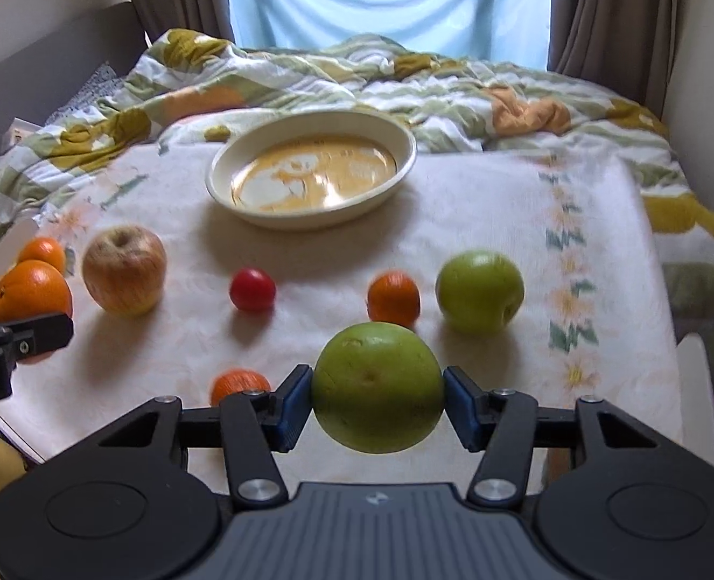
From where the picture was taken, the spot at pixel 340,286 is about 282 millimeters away.
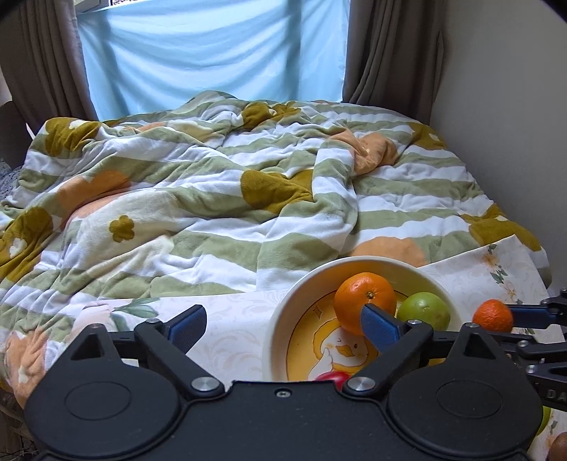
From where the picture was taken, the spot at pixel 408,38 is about 808 millimeters away.
